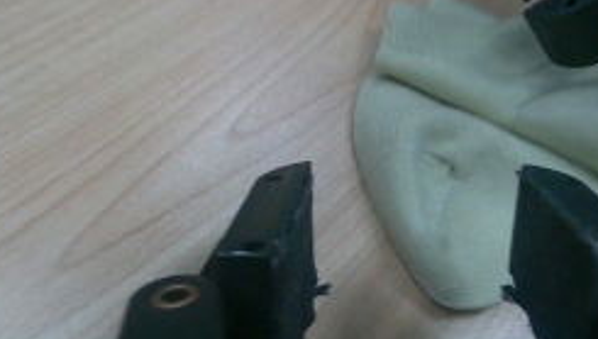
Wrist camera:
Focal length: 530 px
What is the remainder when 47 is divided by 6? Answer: The remainder is 5.
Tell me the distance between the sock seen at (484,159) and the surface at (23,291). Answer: roughly 11.4 centimeters
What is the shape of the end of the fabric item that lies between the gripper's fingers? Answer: The end of the fabric item is rounded.
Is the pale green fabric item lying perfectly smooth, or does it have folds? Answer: The pale green fabric item has folds and creases in it.
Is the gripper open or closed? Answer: It is open.
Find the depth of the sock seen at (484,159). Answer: roughly 14.1 centimeters
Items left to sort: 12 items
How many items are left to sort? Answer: 12 items
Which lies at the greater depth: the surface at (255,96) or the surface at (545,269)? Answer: the surface at (255,96)
